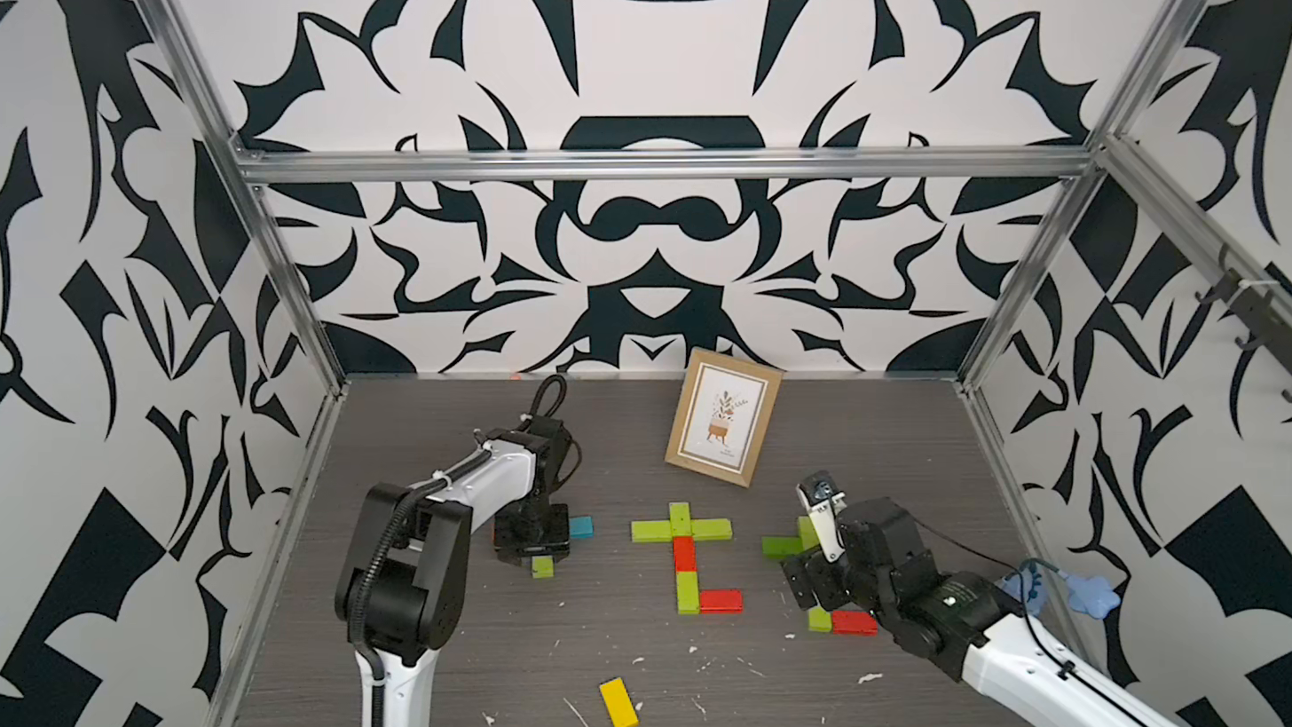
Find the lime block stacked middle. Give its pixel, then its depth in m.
(681, 521), 1.025 m
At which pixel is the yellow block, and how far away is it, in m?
(618, 700), 0.859 m
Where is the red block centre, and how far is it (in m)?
(684, 552), 0.998 m
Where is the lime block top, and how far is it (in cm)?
(642, 532), 101.1 cm
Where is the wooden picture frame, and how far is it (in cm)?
(724, 410), 105.5 cm
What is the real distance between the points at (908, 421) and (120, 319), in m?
1.17
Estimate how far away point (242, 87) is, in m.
0.87
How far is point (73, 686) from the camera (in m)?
0.72
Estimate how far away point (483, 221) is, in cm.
103.1
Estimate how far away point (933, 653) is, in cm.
56.0
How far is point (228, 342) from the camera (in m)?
0.96
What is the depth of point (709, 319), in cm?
118.0
